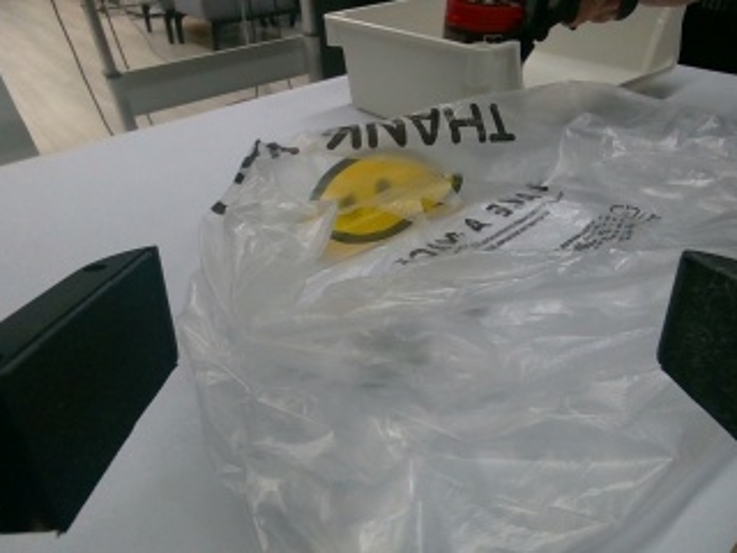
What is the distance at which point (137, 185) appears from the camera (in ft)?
1.230

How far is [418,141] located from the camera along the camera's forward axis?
0.302 metres

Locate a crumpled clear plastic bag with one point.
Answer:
[470, 312]

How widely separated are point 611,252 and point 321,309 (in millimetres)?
110

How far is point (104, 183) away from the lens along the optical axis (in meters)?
0.379

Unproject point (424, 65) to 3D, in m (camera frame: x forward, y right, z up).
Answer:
(0.374, 0.043, 0.158)

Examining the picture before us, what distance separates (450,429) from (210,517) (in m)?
0.091

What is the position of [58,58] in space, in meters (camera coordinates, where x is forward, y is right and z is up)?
(2.871, -1.759, 1.238)

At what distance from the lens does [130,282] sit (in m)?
0.080

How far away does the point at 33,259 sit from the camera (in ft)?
1.000

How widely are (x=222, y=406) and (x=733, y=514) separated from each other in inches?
6.94

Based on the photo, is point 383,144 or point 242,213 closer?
point 242,213

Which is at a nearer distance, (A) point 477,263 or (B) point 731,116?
(A) point 477,263

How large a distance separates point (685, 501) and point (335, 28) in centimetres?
42.2

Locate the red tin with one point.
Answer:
(482, 19)

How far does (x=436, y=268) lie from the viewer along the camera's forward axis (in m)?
0.195

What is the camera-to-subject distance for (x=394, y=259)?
0.273 meters

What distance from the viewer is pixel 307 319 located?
0.192m

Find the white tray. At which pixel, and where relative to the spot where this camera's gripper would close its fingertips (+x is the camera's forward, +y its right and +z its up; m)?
(413, 63), offset (0.271, 0.022, 0.166)

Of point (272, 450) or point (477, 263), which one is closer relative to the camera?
point (272, 450)
